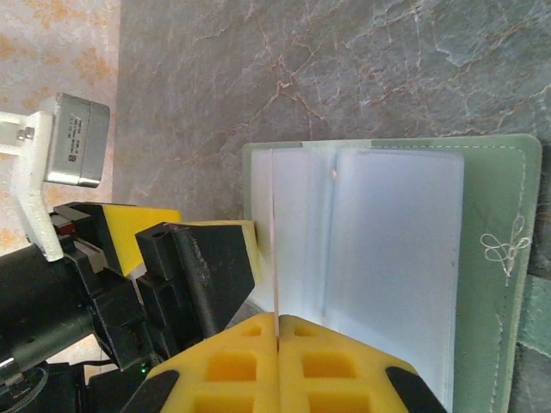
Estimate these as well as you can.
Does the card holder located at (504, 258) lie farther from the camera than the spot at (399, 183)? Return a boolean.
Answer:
False
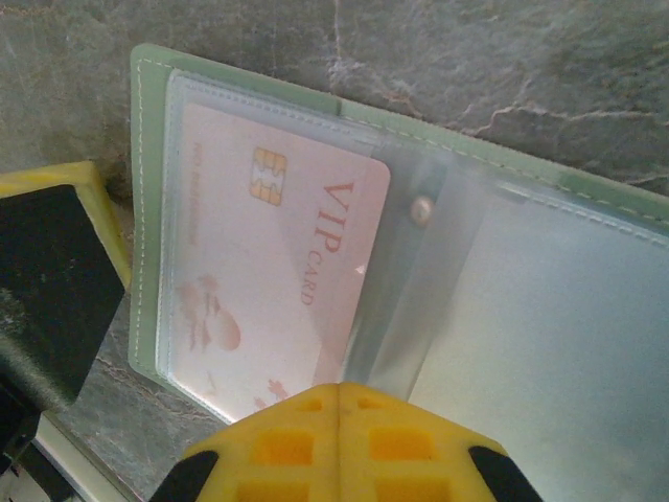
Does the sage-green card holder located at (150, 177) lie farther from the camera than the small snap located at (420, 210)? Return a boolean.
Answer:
True
